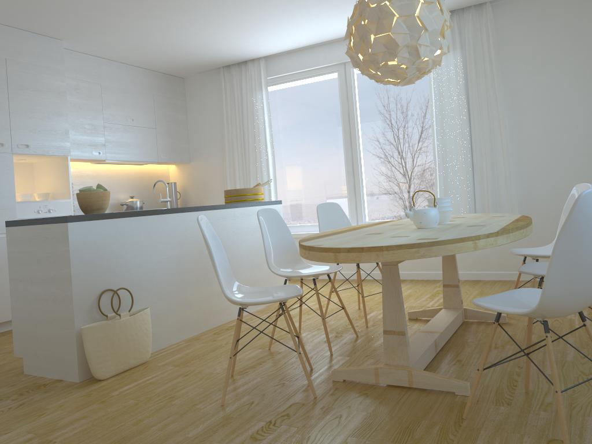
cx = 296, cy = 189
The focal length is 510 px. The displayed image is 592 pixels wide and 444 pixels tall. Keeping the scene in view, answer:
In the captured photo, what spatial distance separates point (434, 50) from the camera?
2.93m

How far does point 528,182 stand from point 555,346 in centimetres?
233

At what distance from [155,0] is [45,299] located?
259cm

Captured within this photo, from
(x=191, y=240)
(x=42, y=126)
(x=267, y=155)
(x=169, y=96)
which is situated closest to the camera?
(x=191, y=240)

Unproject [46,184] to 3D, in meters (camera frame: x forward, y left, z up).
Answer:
(5.23, 2.55, 0.05)

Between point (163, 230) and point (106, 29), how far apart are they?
2.39 metres

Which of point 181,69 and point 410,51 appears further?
point 181,69

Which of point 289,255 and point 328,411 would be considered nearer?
point 328,411

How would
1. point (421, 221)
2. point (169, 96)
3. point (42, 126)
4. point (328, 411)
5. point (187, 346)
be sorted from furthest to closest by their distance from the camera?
point (169, 96), point (42, 126), point (187, 346), point (421, 221), point (328, 411)

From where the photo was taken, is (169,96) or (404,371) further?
(169,96)

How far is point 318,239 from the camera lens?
8.72 ft

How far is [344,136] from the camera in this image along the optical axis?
231 inches

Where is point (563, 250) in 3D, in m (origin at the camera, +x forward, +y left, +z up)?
(1.73, -0.90, -0.20)

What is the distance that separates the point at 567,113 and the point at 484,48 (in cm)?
99

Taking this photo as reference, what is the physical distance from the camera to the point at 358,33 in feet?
9.74

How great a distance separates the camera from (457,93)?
5.09m

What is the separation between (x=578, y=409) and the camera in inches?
82.0

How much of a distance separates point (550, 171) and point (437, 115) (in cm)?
119

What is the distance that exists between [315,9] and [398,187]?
2068 mm

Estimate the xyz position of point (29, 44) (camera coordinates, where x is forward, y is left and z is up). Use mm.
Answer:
(4763, 2484, 1349)

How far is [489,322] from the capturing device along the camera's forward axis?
3.50 meters

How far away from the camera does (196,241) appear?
3877 millimetres

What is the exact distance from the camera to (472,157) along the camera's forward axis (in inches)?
200
